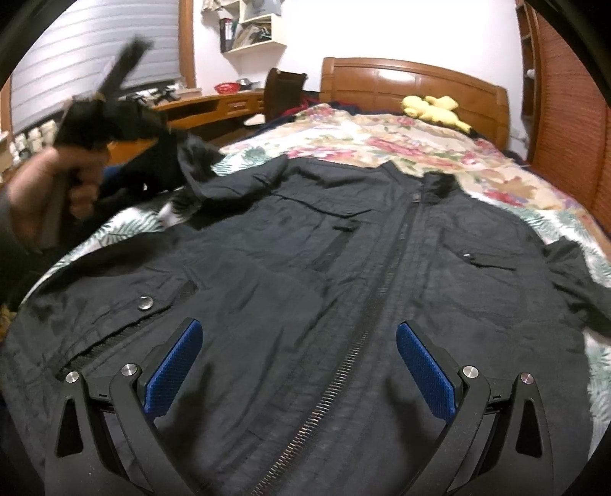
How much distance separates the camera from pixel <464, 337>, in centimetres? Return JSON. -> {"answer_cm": 14.0}
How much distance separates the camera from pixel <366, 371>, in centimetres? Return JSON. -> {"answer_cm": 12.9}
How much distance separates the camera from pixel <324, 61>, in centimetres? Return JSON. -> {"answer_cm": 136.7}
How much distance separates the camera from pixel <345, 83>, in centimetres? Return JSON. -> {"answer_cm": 137.7}
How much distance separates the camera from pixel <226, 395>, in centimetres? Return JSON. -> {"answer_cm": 10.8}
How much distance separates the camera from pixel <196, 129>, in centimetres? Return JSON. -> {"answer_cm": 120.5}
